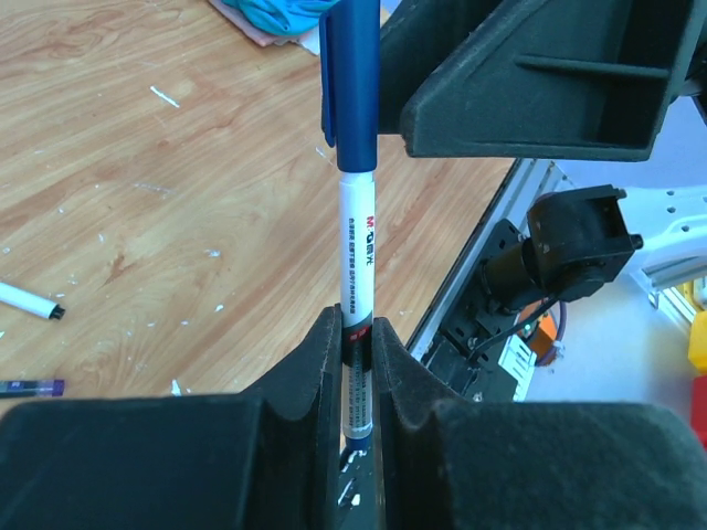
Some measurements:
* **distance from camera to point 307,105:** 440 mm
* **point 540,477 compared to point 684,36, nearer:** Point 540,477
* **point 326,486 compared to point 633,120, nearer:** Point 326,486
